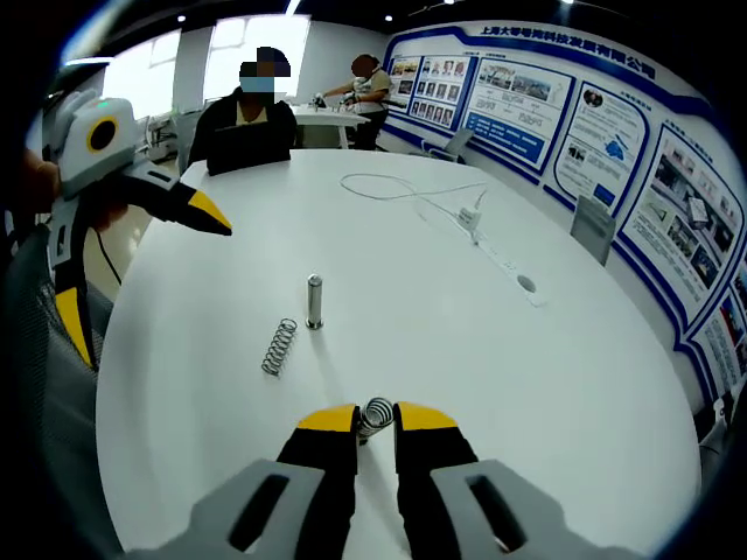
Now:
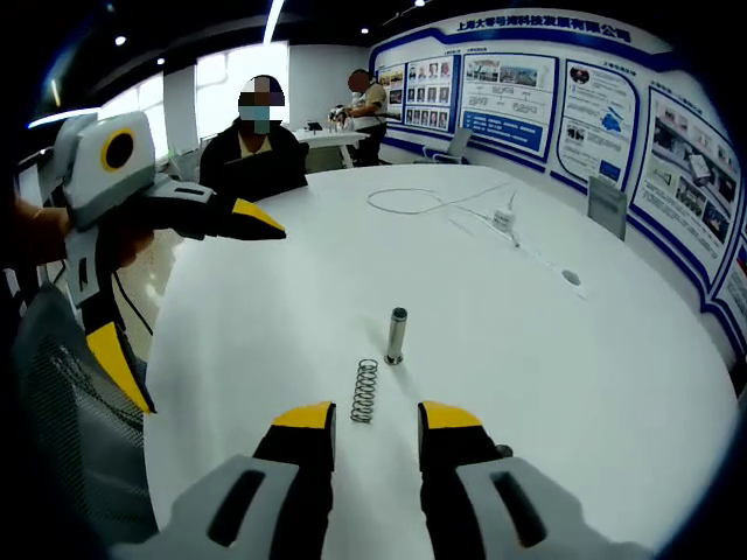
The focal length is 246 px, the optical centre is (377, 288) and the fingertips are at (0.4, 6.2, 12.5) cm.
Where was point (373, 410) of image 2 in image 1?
[282, 365]
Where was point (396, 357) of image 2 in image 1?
[316, 322]
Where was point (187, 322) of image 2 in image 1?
[149, 281]
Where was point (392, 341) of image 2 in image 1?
[311, 306]
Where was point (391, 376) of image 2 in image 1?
[308, 339]
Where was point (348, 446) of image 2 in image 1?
[256, 393]
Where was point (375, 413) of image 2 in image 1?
[284, 368]
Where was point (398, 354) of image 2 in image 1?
[318, 319]
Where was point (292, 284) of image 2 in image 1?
[248, 249]
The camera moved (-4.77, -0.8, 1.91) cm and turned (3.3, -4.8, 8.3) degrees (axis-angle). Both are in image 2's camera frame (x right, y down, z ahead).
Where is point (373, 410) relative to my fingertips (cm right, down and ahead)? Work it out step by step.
Same point in image 1: (282, 365)
Lens distortion: too large to triangulate
Depth ≈ 17.2 cm
Right of the camera ≈ -0.4 cm
Down from the camera ≈ 9.4 cm
From the fingertips = (right, down, depth) - fingertips = (-0.4, 9.4, 17.2) - (0.4, 6.2, 12.5) = (-0.8, 3.2, 4.7) cm
Between the fingers? no
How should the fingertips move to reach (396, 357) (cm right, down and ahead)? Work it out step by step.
Same point in image 1: (316, 322)
Lens distortion: small
With the camera's turn undone = (316, 322) rotated by (-3.3, 4.8, -8.3) degrees = (343, 343)
Shift in x = 343 - 396 = -53 px
Pixels from centre = 343 - 377 = -34 px
Depth = (focal length · move right - pixels from centre · move ahead) / shift = (246 · (-4.77) - (-34) · 1.91) / (-53) = (-1173.42 - (-64.94)) / (-53) = -1108.48 / (-53) = 20.9 cm
Right of the camera = (x - centre x) · depth / focal length = (396 - 377) · 20.9 / 246 = 1.6 cm
Down from the camera = (y - centre y) · depth / focal length = (357 - 288) · 20.9 / 246 = 5.9 cm
From the fingertips = (right, down, depth) - fingertips = (1.6, 5.9, 20.9) - (0.4, 6.2, 12.5) = (1.2, -0.3, 8.4) cm
Between the fingers? no
